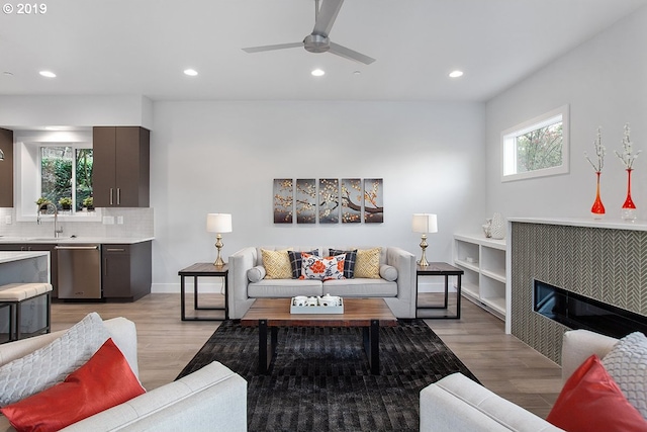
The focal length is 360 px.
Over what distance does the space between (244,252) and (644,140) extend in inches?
155

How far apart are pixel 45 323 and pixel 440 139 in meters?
5.36

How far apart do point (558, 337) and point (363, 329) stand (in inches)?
63.2

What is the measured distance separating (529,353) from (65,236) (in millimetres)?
6197

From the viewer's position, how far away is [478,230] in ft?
18.4

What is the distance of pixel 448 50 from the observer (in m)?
3.64

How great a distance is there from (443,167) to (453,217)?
2.53 feet

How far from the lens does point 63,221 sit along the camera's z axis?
5453 millimetres

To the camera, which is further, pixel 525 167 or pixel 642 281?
pixel 525 167

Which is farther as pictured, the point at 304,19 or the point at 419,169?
the point at 419,169

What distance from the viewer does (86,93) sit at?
4.99 meters

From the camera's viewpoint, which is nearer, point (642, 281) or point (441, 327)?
point (642, 281)

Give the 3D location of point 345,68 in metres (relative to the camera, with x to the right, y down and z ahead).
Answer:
(0.25, -1.68, 4.14)

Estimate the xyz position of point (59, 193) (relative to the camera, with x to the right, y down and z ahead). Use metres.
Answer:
(-4.08, -0.34, 5.60)

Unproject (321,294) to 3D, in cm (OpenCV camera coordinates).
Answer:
(-2, 89, 408)

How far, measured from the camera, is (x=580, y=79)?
358 centimetres

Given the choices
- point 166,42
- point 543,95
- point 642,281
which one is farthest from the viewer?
point 543,95

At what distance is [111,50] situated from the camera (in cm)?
362

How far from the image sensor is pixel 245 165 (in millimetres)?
5457

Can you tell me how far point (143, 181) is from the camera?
17.1ft

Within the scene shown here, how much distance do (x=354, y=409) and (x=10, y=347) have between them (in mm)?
1855

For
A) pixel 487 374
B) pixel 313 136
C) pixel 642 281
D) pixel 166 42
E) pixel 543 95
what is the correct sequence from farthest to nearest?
pixel 313 136 → pixel 543 95 → pixel 166 42 → pixel 487 374 → pixel 642 281

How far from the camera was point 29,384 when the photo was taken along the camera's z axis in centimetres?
120
